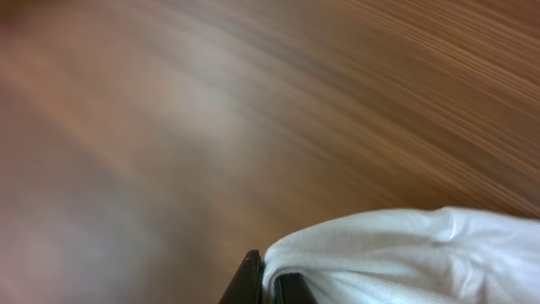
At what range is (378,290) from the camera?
17.3 cm

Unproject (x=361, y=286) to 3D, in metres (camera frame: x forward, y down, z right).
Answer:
(0.173, 0.076, 0.051)

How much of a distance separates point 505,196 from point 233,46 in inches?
8.27

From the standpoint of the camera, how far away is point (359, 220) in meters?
0.191

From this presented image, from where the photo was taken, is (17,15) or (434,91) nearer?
(434,91)

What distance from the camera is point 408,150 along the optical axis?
201 millimetres

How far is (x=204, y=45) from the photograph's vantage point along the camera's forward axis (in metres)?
0.244

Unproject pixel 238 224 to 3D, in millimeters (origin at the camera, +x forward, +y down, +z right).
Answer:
(223, 52, -23)

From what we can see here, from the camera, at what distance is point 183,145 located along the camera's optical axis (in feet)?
0.785

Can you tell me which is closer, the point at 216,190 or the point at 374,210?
the point at 374,210

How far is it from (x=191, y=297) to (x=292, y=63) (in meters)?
0.186

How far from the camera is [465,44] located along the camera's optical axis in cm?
20.0

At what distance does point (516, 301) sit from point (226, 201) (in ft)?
0.607

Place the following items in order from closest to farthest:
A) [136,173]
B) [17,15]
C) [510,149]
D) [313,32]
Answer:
[510,149] → [313,32] → [136,173] → [17,15]

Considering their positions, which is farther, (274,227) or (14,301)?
(14,301)

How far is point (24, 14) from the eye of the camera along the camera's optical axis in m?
0.292

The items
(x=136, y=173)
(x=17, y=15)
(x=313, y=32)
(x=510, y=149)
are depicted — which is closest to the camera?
(x=510, y=149)

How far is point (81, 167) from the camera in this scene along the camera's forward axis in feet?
0.849

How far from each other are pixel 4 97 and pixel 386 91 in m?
0.335

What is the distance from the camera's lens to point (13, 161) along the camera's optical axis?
10.88 inches

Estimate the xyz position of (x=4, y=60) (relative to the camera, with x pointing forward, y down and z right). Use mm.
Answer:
(292, -86, -251)

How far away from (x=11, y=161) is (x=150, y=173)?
0.143m

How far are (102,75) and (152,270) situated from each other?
0.167 m
